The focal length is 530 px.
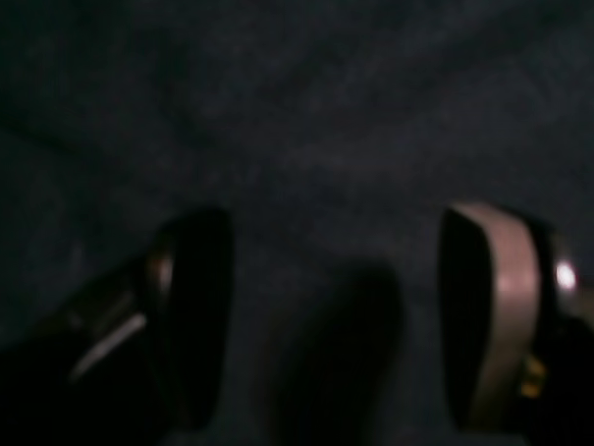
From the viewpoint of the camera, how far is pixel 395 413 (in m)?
0.14

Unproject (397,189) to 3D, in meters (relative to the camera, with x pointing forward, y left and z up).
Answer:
(0.140, -0.027, 0.009)

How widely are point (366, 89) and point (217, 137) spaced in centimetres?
4.0

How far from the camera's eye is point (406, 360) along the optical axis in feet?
0.46

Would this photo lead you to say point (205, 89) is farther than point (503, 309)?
Yes

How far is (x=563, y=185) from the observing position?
0.474 ft

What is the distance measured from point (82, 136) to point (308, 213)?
0.186 feet

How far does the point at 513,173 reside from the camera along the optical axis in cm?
14.3

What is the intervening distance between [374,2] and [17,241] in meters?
0.10

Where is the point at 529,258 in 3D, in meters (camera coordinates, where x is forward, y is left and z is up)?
(0.079, -0.036, -0.006)

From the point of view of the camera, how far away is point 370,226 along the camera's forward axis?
5.48 inches

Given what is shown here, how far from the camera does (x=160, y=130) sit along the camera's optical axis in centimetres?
13.5

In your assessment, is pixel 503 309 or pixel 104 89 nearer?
pixel 503 309

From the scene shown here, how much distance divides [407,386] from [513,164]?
0.07 meters

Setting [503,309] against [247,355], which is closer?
[503,309]

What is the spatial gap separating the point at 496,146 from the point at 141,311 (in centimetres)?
10.3

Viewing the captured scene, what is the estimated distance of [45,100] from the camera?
13.3 centimetres

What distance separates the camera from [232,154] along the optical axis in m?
0.14

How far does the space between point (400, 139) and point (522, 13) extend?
0.05m

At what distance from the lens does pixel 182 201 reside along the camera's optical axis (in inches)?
5.32

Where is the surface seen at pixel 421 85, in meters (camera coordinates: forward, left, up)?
(0.141, -0.033, 0.036)
